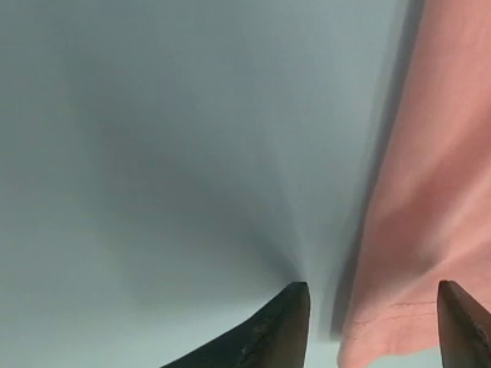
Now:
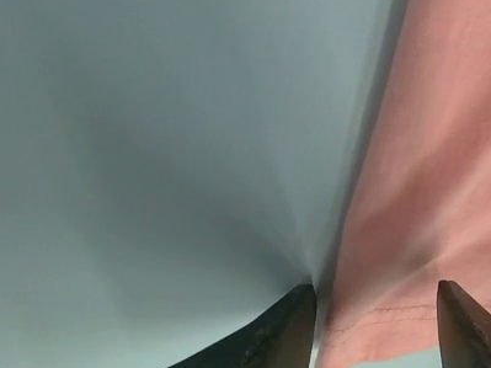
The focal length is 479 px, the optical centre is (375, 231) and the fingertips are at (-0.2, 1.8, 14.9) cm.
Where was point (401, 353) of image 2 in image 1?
[422, 348]
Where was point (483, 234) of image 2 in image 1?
out of view
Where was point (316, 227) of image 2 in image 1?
[338, 220]
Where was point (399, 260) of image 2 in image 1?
[417, 256]
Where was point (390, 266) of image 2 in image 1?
[408, 262]
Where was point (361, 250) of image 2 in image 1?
[380, 245]
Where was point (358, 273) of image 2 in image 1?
[377, 267]
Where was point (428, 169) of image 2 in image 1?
[445, 166]
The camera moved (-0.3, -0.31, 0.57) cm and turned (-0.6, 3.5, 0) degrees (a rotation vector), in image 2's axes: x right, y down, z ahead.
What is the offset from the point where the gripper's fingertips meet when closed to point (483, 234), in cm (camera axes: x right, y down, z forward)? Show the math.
In image 1: out of view, so can't triangulate
Depth by eye ~ 15.6 cm
Right of the camera = (x - centre x) * depth / focal length = (483 - 375) * 15.6 / 479 = 3.5 cm
Down from the camera = (y - centre y) * depth / focal length = (234 - 231) * 15.6 / 479 = 0.1 cm
Offset = (right, down, depth) - fingertips = (3.5, 0.1, 15.6) - (-0.2, 1.8, 14.9) = (3.7, -1.7, 0.7) cm
Is that point where the fingertips would close? no
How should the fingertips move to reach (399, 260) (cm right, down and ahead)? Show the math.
In image 1: (417, 256)
Lens distortion: small
With the camera's turn undone = (417, 256) rotated by (0.6, -3.5, 0) degrees = (388, 251)
Parallax in x = 388 - 399 = -11 px
Pixels from centre = 388 - 375 = 13 px
Depth = (focal length * move right - pixels from centre * move ahead) / parallax = (479 * (-0.3) - 13 * 0.57) / (-11) = (-143.7 - 7.41) / (-11) = -151.11 / (-11) = 13.7 cm
Right of the camera = (x - centre x) * depth / focal length = (399 - 375) * 13.7 / 479 = 0.7 cm
Down from the camera = (y - centre y) * depth / focal length = (260 - 231) * 13.7 / 479 = 0.8 cm
Offset = (right, down, depth) - fingertips = (0.7, 0.8, 13.7) - (-0.2, 1.8, 14.9) = (0.9, -1.0, -1.2) cm
Is that point where the fingertips would close? maybe
